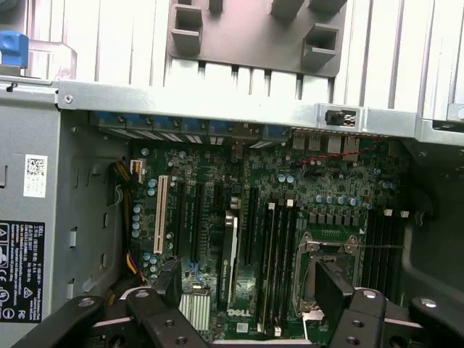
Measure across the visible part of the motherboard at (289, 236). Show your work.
Real span ≈ 31.8 cm
Edge pixels: (131, 234), (402, 239)
Apparent span = √((402 - 131)² + (239 - 234)²) = 271 px
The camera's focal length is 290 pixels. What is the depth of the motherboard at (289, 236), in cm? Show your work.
Depth = focal length × real span / apparent span = 290 × 31.8 / 271 = 34.0 cm
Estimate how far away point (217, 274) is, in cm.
32.9
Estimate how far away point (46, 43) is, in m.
0.198
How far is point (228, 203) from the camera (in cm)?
32.8
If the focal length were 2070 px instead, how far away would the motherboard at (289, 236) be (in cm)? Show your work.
Depth = focal length × real span / apparent span = 2070 × 31.8 / 271 = 242.9 cm
